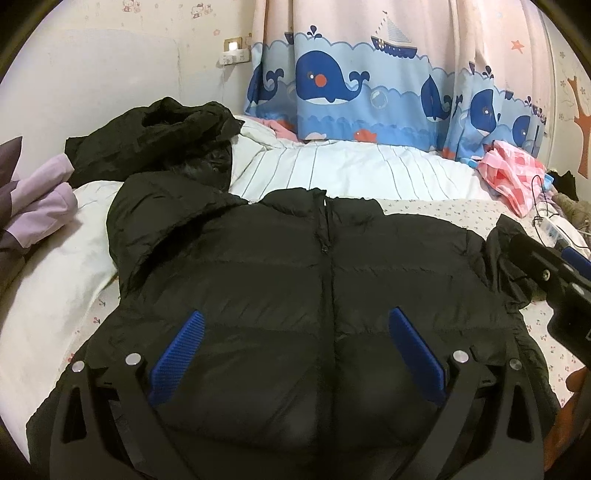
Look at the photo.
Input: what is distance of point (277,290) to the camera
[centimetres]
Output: Around 23.5 centimetres.
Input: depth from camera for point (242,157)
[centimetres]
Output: Point (242,157) sits about 62.9 centimetres away.
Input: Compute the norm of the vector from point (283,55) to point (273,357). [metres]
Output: Approximately 0.964 metres.
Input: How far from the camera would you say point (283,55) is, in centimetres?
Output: Approximately 64.7 centimetres.
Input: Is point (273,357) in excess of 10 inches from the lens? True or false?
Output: false
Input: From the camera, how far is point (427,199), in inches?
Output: About 21.1 inches from the camera.
